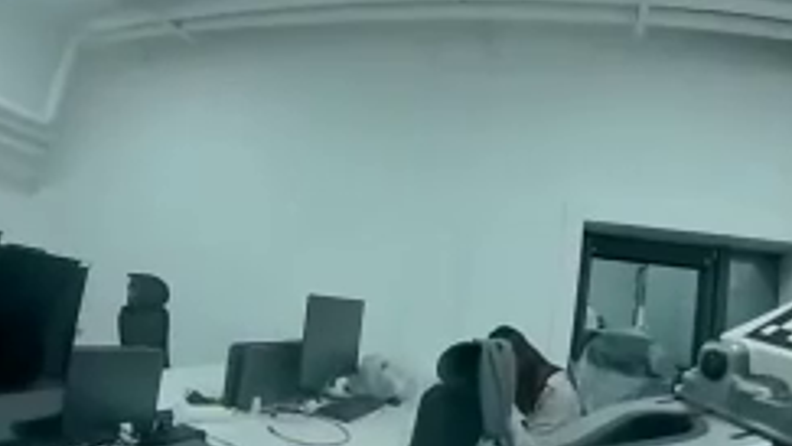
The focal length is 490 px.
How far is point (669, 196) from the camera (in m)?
2.42
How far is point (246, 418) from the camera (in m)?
1.61
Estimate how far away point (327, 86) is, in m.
3.07
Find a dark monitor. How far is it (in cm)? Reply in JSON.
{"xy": [330, 343], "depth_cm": 210.3}
